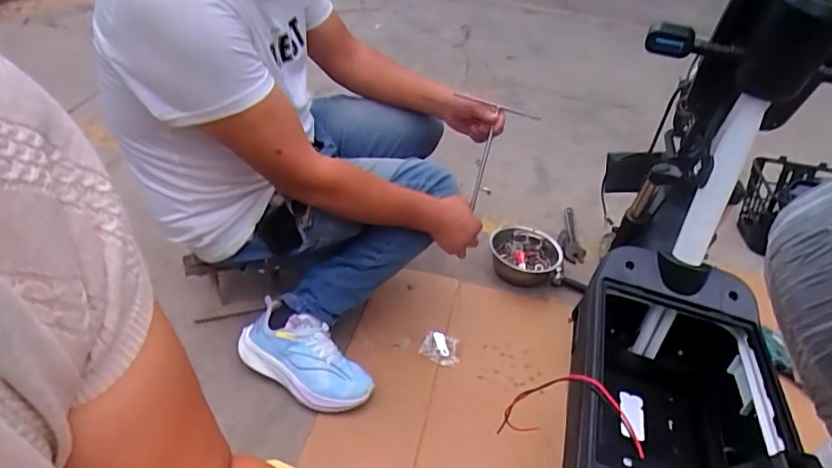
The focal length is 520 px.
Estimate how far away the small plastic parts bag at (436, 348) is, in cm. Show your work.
Opposite edges: (420, 345), (458, 360)
Physical size ≈ 8.8 cm
Size in pixels = sqrt((458 - 420)^2 + (360 - 345)^2) = 41 px
Distance from the camera = focal length * physical size / size in pixels = 520 * 8.8 / 41 = 111.6 cm
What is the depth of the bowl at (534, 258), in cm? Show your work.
Opposite edges: (491, 256), (563, 256)
Physical size ≈ 18.8 cm
Size in pixels = 563 - 491 = 72 px
Distance from the camera = focal length * physical size / size in pixels = 520 * 18.8 / 72 = 135.8 cm
